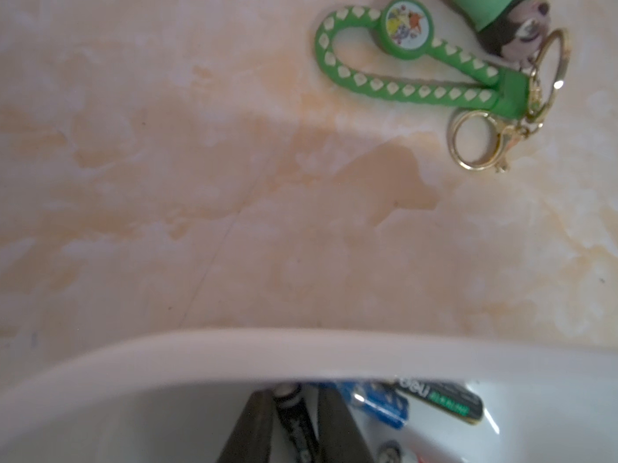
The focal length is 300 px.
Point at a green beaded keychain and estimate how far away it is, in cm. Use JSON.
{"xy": [503, 98], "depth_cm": 11.9}
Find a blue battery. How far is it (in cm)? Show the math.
Position in the image: (374, 397)
Endpoints: (343, 381), (407, 416)
Apparent size = √((407 − 343)² + (416 − 381)²) = 73 px
Real size ≈ 2.4 cm
Distance from the camera = focal length × real size / apparent size = 300 × 2.4 / 73 = 9.9 cm
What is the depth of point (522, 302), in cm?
12.2
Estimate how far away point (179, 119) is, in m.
0.105
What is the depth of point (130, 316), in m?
0.098
